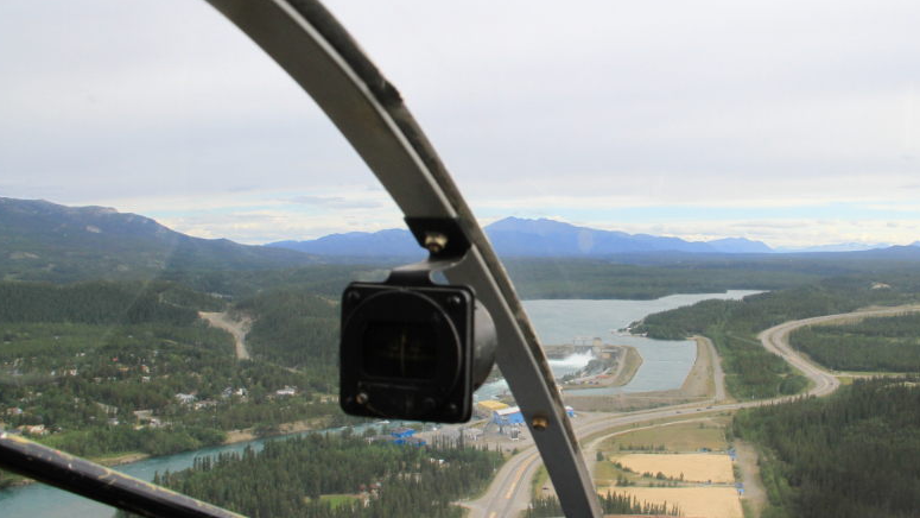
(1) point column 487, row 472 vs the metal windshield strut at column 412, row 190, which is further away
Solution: Point column 487, row 472.
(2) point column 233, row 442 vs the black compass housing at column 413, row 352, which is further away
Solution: Point column 233, row 442.
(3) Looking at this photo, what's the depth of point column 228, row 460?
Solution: 78.7 centimeters.
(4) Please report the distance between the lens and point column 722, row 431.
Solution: 74.9 centimeters.
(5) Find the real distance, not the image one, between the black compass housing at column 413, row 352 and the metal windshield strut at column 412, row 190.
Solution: 14.6 centimeters.
